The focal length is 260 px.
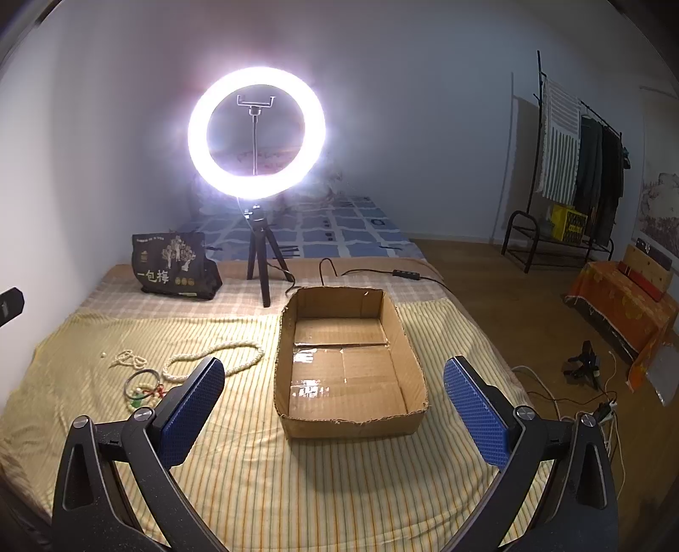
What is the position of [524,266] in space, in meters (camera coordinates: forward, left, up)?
(1.539, -1.393, 0.114)

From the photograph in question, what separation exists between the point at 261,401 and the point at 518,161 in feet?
7.633

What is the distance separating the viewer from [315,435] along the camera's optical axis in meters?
0.251

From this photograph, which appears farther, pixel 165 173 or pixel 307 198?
pixel 307 198

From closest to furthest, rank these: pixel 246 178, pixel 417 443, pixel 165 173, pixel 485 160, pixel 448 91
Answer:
pixel 417 443
pixel 246 178
pixel 165 173
pixel 448 91
pixel 485 160

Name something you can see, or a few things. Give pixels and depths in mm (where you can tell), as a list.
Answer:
- necklace (258, 353)
- cable (406, 274)
- clothes rack (585, 170)
- empty cardboard box (412, 362): 316 mm

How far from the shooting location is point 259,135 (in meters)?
0.414

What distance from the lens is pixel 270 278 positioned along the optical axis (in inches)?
24.36

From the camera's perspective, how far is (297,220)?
43.21 inches

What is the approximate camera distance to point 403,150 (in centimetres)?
156.4

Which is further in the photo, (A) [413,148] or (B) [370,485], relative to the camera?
(A) [413,148]

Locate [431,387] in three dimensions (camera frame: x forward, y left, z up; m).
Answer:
(0.339, -0.141, -0.152)

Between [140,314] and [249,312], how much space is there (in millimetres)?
257

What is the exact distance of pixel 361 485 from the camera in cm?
21.7

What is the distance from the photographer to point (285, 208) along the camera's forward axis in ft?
4.016

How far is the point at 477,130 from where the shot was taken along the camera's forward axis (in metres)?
1.468

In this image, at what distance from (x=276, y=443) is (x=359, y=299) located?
0.283m

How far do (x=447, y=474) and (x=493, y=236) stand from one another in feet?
7.075
